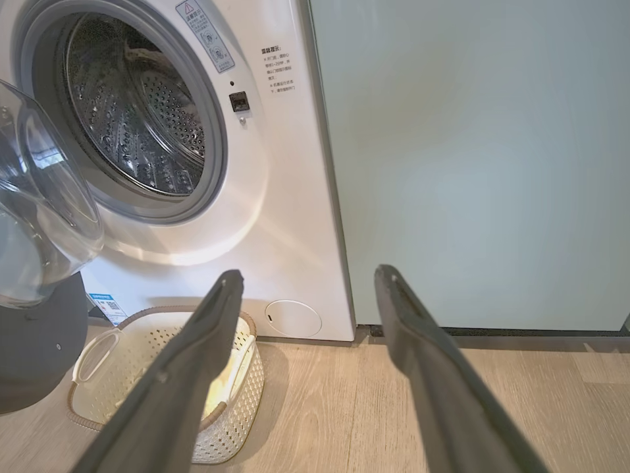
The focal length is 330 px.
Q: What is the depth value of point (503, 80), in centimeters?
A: Somewhere near 32.3 cm.
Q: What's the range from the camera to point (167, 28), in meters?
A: 0.363 m.
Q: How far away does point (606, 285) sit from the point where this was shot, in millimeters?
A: Around 449 mm.
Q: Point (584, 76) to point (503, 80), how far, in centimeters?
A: 7.6 cm
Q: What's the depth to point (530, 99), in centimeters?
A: It's about 32.9 cm away.
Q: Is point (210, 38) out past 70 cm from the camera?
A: No
